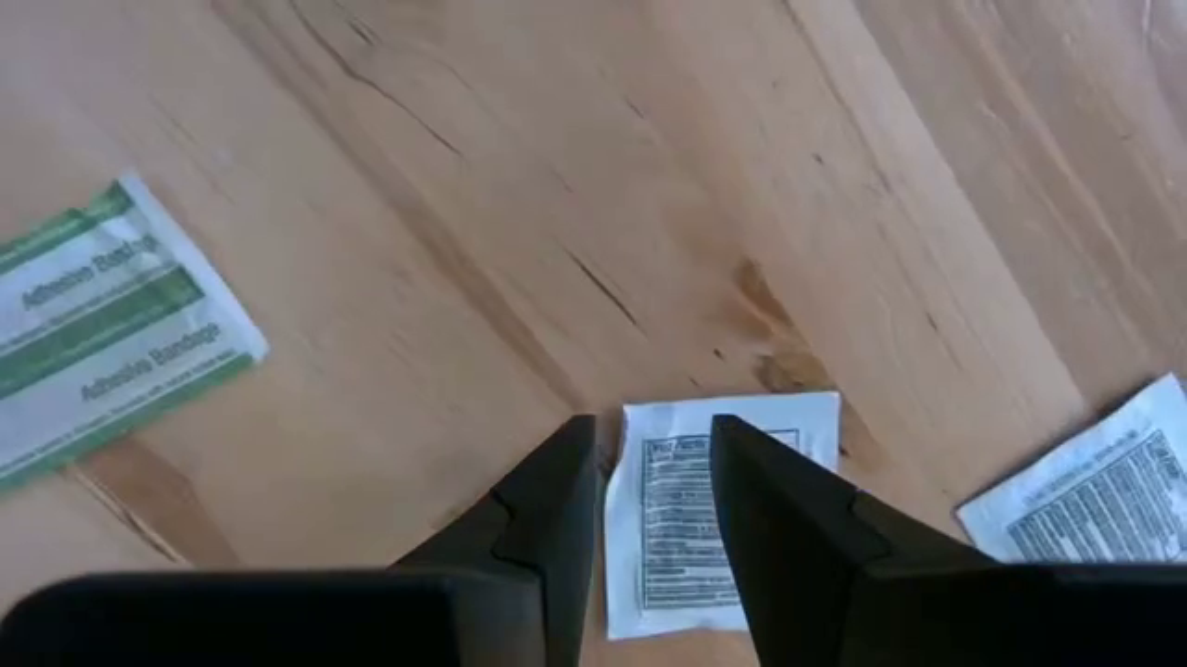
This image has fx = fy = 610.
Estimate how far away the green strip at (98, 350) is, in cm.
12.1
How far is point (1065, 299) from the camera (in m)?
0.144
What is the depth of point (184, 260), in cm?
12.5
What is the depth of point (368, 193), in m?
0.125
